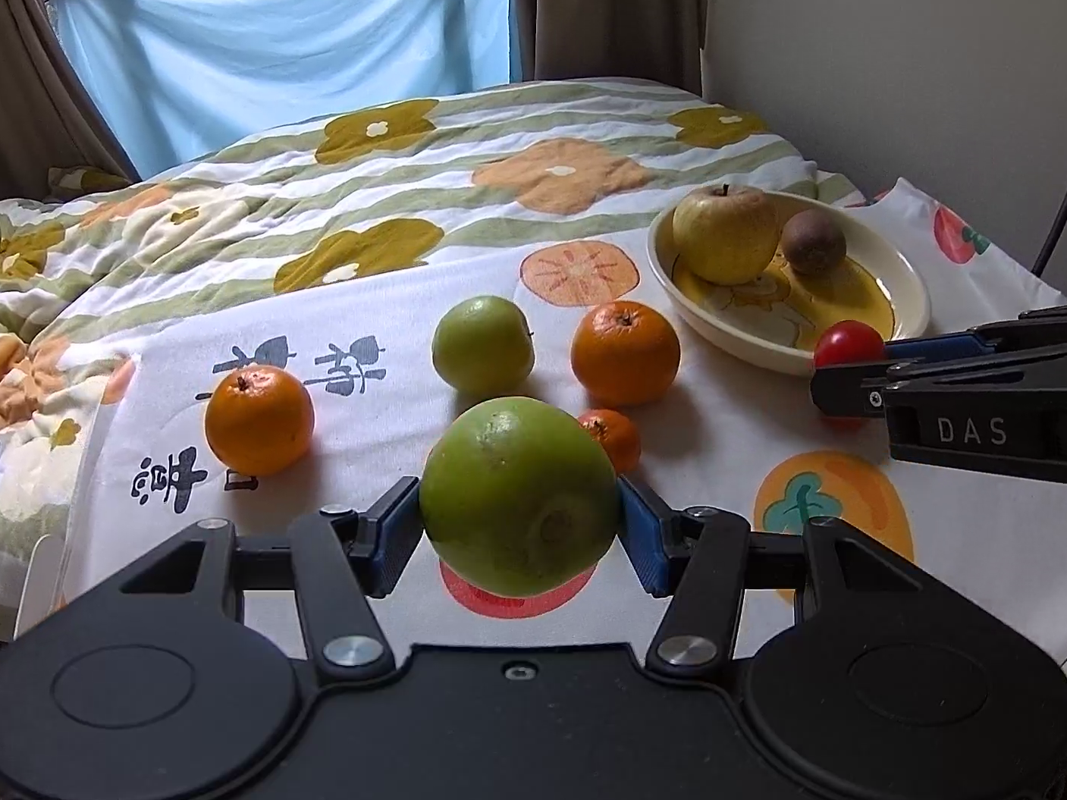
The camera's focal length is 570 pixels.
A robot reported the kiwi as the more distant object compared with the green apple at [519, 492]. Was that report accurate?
Yes.
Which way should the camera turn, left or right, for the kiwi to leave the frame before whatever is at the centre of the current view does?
Left.
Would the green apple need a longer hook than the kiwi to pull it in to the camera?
No.
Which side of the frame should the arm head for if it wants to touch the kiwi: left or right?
Right.
